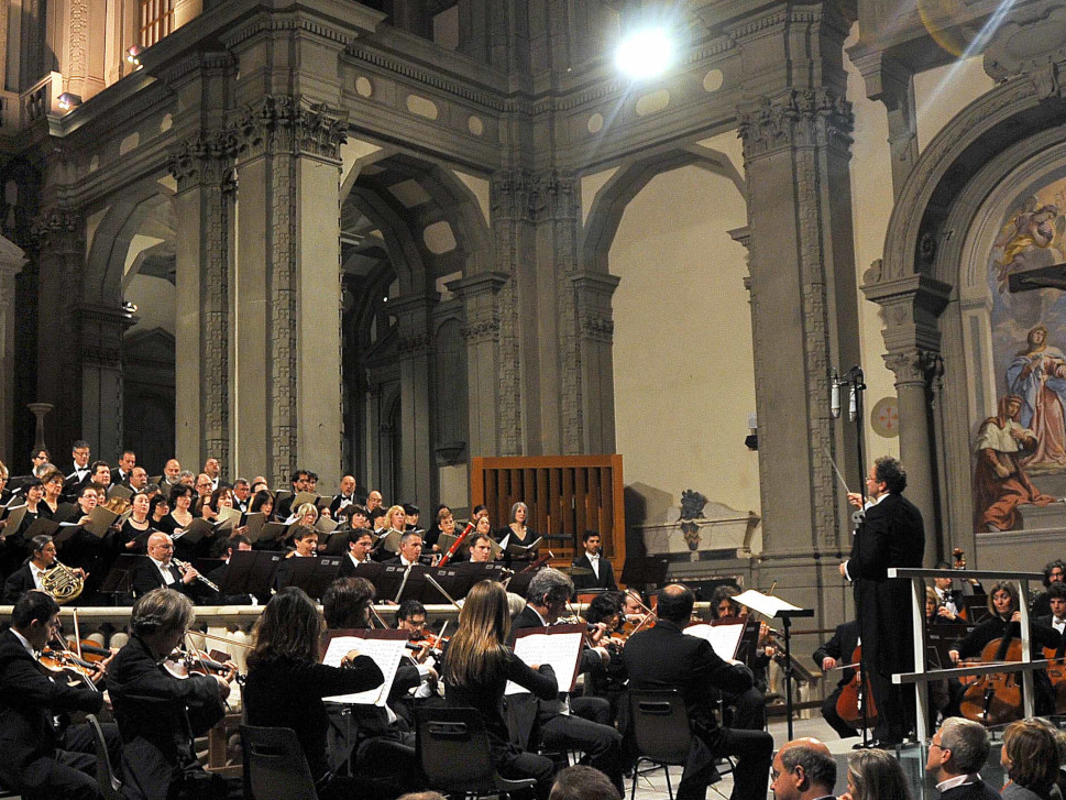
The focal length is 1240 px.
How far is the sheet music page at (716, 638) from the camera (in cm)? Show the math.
Edge pixels: (683, 630), (743, 629)
Actual size ≈ 35.5 cm
Size in the image = √((743 - 683)² + (630 - 629)²) = 60 px
Depth = focal length · actual size / size in the image = 1240 · 35.5 / 60 = 733.7 cm
